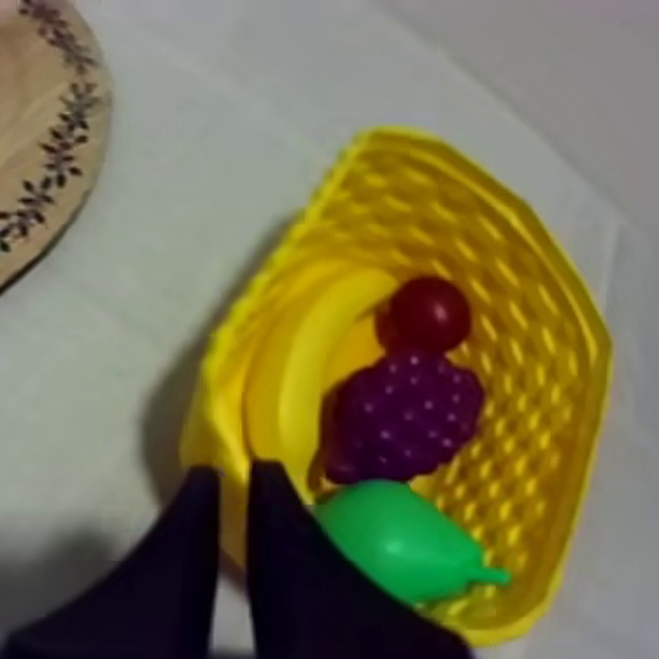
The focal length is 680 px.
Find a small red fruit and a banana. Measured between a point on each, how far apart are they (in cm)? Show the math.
Small red fruit: pixel (428, 312), depth ≈ 36.0 cm
Banana: pixel (311, 351), depth ≈ 35.8 cm
Difference across the image ≈ 6.7 cm
Depth difference = 36.0 − 35.8 = 0.2 cm
Distance = √(difference across the image² + depth difference²) = √(6.7² + 0.2²) = 6.7 cm
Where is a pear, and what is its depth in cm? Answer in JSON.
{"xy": [407, 542], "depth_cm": 27.7}
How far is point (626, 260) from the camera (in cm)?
53.2
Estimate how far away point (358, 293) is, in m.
0.39
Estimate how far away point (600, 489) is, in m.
0.42
